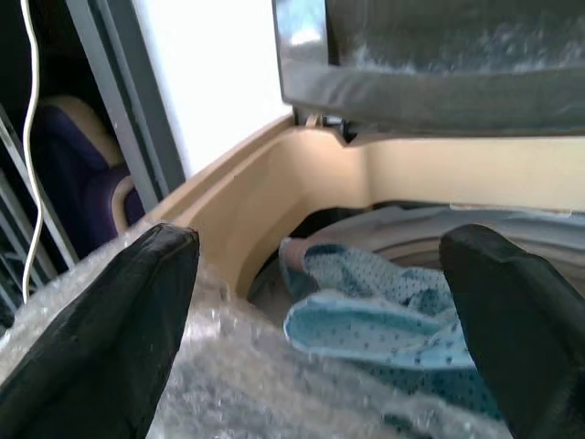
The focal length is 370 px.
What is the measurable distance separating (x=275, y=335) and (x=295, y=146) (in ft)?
0.967

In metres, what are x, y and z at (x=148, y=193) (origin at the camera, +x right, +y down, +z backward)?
(-0.297, -0.045, -0.759)

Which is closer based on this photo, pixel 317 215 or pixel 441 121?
pixel 441 121

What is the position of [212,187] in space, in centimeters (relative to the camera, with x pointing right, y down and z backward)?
(-6.9, -2.3, -31.5)

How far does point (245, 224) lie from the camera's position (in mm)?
344

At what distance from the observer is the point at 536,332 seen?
0.065 meters

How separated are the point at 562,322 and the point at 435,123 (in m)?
0.319

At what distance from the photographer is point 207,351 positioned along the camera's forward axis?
0.416 feet

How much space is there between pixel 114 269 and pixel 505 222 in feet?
1.244

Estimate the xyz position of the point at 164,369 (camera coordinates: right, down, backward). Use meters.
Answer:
(-0.027, 0.032, -0.078)

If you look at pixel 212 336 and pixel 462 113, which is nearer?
pixel 212 336

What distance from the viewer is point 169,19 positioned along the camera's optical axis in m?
0.608

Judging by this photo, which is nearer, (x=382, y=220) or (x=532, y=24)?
(x=532, y=24)

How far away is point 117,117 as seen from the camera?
683 millimetres

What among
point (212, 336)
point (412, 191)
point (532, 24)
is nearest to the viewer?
point (212, 336)

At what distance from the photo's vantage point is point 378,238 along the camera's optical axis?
0.401m

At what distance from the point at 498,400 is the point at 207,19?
632mm

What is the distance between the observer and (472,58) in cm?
32.1

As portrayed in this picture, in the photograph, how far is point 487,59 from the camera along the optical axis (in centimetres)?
31.6

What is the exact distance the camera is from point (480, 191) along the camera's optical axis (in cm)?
36.7

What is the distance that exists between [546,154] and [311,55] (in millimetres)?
233

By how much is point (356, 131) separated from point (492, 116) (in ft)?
0.431

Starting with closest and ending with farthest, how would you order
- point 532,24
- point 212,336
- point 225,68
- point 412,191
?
point 212,336 → point 532,24 → point 412,191 → point 225,68
